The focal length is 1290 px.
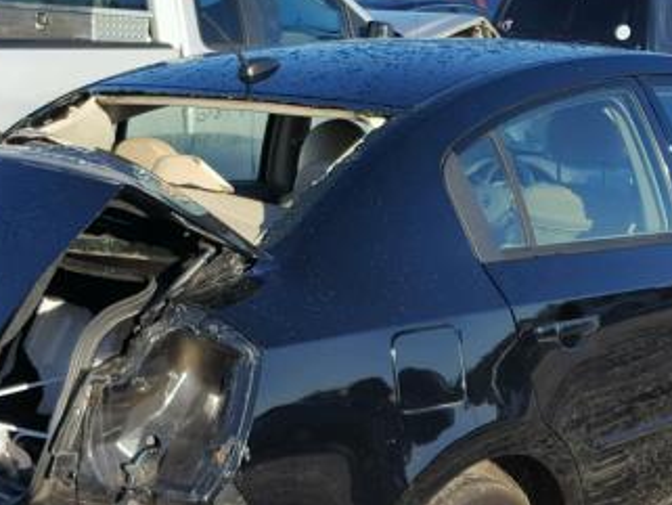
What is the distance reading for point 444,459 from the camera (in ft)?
9.70

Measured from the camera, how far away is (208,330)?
2750mm

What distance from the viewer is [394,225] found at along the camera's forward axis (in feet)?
10.1

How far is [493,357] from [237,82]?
1.23m

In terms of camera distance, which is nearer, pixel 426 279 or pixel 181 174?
pixel 426 279

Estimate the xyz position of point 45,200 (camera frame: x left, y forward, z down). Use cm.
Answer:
(69, 307, -12)

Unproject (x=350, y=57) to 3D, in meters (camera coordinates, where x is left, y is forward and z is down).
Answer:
(-0.05, 3.94, -0.59)

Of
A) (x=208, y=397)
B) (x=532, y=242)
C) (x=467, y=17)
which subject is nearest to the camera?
(x=208, y=397)

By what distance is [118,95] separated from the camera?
4.04m

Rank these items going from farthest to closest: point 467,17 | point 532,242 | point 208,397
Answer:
point 467,17
point 532,242
point 208,397

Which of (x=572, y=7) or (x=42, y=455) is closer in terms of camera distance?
(x=42, y=455)

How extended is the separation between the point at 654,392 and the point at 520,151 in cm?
80

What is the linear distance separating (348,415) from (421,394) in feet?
0.71

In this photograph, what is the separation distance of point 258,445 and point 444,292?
2.13 feet

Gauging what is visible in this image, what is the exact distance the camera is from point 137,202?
9.80 ft

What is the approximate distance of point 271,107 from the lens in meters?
3.63

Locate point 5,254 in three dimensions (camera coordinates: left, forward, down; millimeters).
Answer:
(777, 3061, 5)

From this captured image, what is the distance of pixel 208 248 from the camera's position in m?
2.97

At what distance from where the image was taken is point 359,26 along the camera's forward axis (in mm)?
8264

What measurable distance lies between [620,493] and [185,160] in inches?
64.4

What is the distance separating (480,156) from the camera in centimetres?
337

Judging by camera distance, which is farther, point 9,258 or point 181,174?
point 181,174

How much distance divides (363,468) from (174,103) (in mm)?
1523
